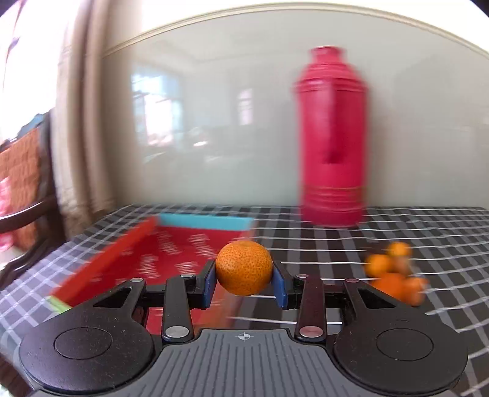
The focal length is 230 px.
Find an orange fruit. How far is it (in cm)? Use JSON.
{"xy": [243, 262], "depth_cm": 12.2}
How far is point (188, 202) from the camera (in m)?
0.610
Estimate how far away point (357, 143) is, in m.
0.361
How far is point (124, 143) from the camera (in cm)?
59.9
